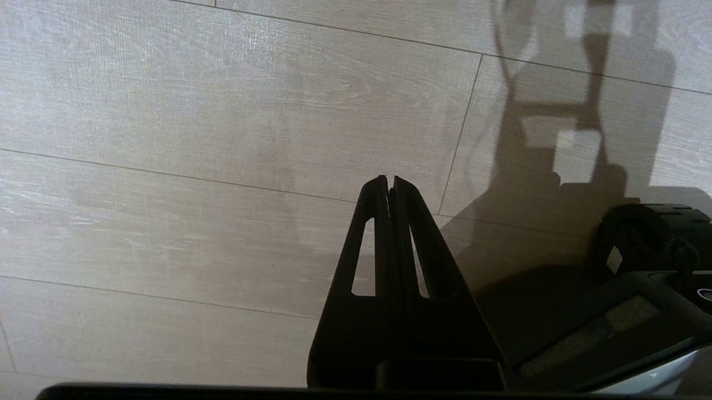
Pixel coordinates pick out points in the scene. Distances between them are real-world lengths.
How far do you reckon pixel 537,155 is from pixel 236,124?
36.3 centimeters.
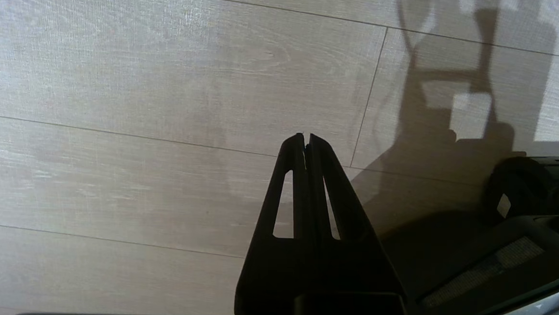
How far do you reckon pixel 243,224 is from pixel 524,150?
43.7 centimeters.
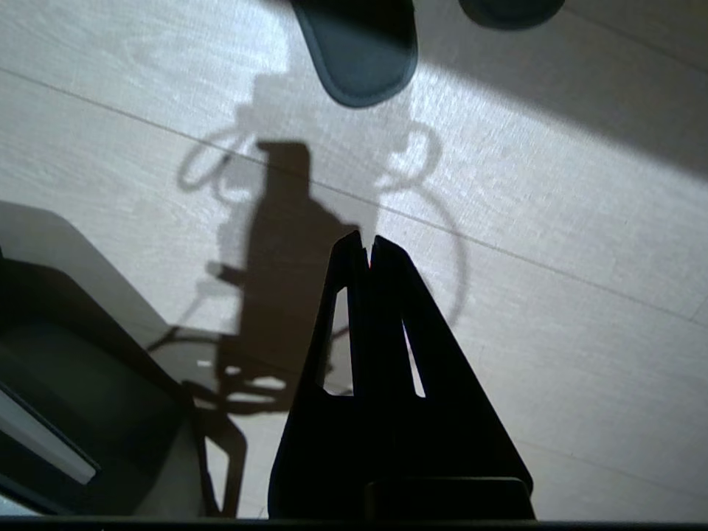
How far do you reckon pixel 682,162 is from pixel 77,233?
54.4 centimeters.
